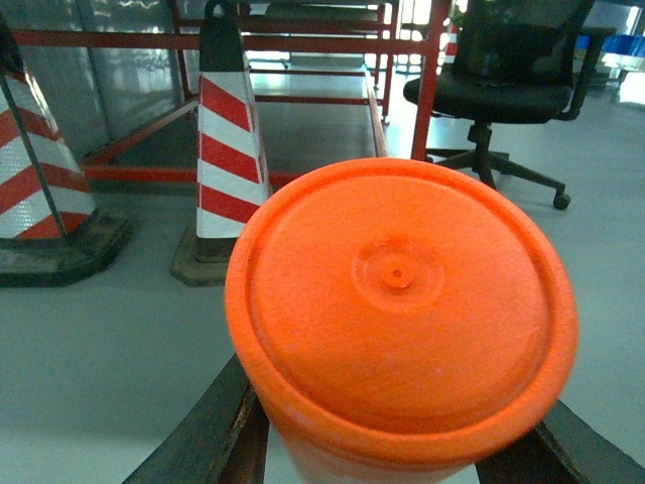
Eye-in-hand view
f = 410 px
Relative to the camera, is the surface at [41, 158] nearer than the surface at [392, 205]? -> No.
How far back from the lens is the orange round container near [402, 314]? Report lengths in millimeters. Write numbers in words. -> Sixty-one millimetres.
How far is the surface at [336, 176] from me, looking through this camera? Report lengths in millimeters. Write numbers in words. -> Sixty-seven millimetres.
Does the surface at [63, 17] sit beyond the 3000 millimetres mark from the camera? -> No.
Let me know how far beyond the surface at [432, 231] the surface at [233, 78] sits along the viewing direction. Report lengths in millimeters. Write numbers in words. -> Eight hundred eighty-eight millimetres.
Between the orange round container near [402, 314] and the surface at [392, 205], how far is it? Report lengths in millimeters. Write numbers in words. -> Seventeen millimetres.
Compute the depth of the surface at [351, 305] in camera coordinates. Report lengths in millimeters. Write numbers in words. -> Sixty-one millimetres.
